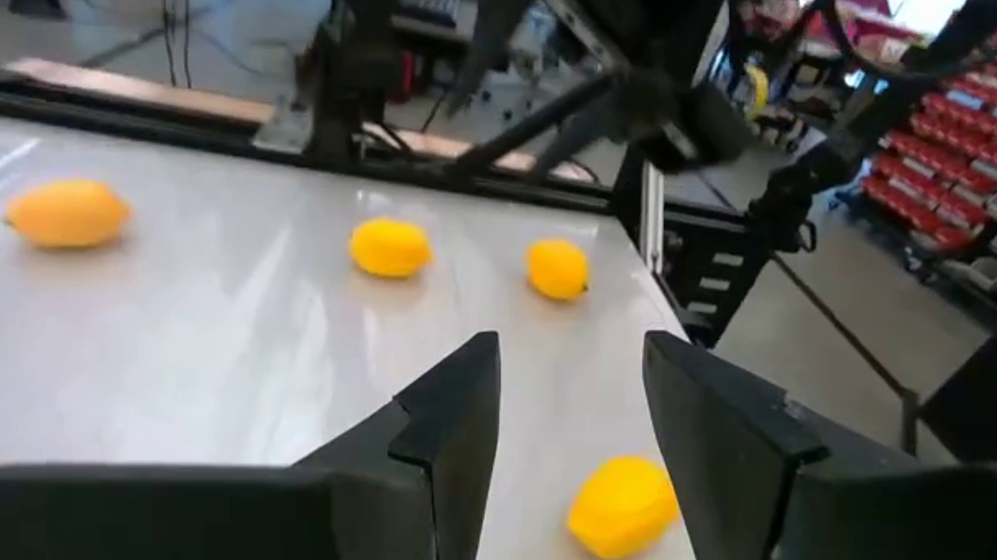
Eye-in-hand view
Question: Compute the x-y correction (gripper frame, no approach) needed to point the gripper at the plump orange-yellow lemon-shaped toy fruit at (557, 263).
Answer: It's 2.0 centimeters to the right and 10.5 centimeters down in the gripper's frame.

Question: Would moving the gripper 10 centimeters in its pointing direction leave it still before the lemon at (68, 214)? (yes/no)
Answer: Yes.

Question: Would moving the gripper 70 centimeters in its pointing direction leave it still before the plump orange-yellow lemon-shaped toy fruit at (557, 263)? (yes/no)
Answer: No.

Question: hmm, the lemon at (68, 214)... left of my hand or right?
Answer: Going by the photo, left.

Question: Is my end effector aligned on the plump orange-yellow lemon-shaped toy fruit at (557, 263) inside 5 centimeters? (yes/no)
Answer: No.

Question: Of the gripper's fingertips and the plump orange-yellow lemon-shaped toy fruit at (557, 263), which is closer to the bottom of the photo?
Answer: The gripper's fingertips are closer to the bottom edge than the plump orange-yellow lemon-shaped toy fruit at (557, 263).

